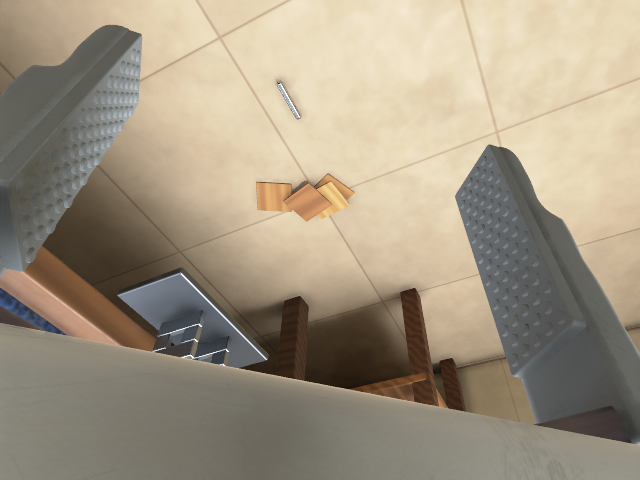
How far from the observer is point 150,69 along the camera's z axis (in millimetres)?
1087

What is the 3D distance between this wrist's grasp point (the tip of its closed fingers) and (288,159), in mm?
1120

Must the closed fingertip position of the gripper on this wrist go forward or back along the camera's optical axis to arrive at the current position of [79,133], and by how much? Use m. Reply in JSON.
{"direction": "back", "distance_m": 0.044}

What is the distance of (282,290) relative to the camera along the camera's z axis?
1.604 m

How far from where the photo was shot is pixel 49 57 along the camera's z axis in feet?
3.525

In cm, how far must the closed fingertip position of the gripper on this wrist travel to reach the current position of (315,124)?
106.1

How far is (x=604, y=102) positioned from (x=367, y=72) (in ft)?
1.884

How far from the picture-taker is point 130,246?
1481 millimetres

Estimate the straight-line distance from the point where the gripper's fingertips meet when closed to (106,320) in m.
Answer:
0.579

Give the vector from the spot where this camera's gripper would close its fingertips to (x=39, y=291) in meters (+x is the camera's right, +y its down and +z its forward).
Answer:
(-0.336, 0.097, 0.415)

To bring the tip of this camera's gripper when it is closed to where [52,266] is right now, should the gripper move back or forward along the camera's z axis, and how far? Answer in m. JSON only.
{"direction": "forward", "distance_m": 0.432}

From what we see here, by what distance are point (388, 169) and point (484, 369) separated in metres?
1.012

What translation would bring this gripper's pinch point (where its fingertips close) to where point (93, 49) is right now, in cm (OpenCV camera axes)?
(-5.3, -1.0, -3.2)

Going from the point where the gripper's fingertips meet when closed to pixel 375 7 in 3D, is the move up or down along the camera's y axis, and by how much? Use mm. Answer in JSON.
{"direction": "up", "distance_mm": 457}

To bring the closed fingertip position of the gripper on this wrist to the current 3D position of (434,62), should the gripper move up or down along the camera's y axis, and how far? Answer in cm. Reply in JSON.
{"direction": "up", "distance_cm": 36.9}

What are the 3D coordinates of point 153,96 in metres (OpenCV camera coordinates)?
(-0.406, -0.350, 1.133)

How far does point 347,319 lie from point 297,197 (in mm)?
594

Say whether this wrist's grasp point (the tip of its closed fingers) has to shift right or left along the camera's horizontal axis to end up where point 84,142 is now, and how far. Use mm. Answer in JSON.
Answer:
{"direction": "left", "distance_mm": 51}

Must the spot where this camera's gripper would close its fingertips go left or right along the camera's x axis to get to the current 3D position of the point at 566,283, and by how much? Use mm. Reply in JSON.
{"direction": "right", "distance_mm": 55}

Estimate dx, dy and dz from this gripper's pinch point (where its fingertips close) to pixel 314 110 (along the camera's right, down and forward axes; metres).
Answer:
(-0.013, -0.284, 1.004)
